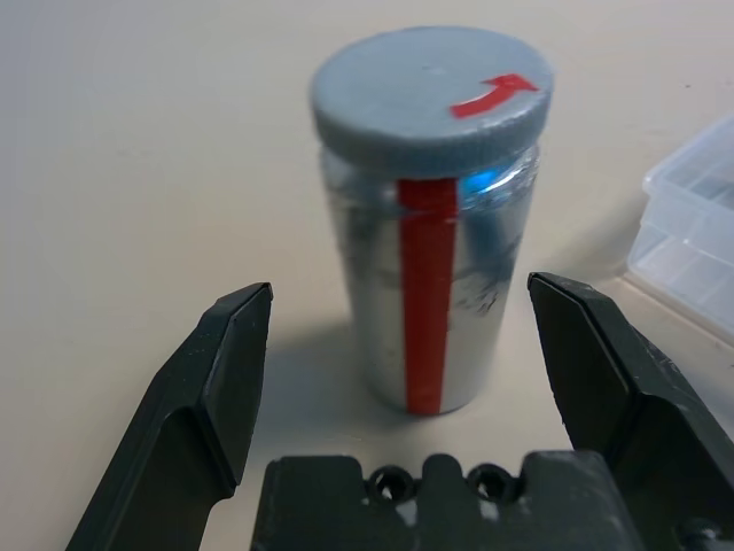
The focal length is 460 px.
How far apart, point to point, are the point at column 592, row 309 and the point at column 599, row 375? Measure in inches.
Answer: 0.6 inches
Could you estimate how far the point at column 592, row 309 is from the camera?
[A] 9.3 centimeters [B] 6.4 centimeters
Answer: A
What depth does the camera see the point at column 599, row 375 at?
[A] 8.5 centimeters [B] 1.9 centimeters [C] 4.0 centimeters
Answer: A
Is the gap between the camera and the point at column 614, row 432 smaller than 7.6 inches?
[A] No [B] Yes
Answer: B
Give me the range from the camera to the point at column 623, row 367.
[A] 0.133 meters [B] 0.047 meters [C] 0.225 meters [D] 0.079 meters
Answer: D
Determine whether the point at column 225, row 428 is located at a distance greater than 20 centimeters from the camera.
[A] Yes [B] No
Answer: B
